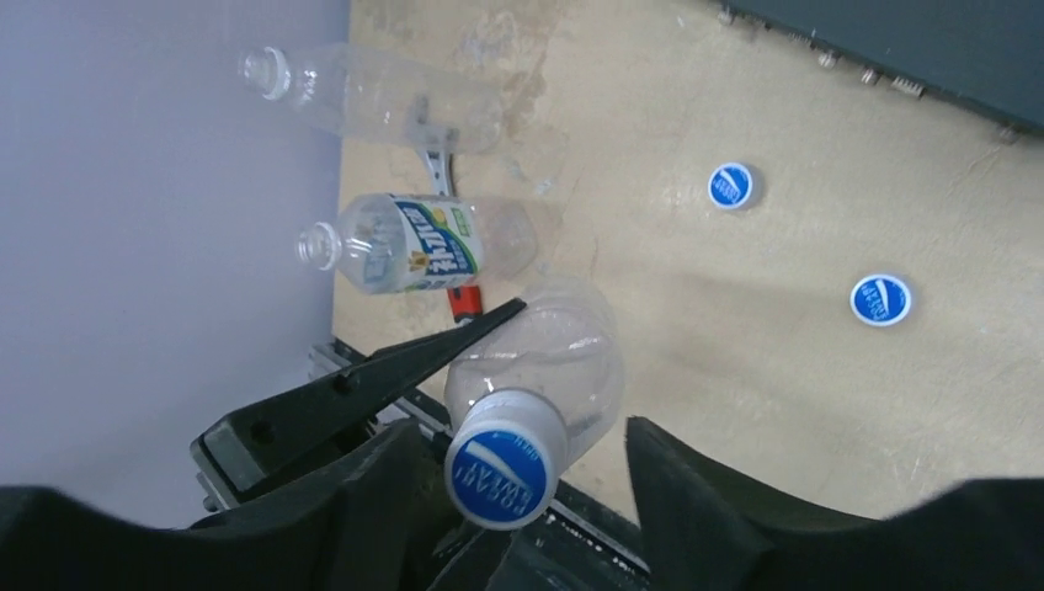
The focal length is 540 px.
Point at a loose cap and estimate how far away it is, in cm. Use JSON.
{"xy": [730, 185], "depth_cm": 33.9}
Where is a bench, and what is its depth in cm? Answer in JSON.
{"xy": [739, 394], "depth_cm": 36.7}
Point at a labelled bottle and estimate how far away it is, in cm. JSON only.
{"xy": [420, 241], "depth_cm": 37.1}
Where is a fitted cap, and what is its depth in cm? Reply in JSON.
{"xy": [499, 473], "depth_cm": 13.3}
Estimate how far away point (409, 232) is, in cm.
36.6
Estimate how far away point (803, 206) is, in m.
0.327
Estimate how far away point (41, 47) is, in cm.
45.8
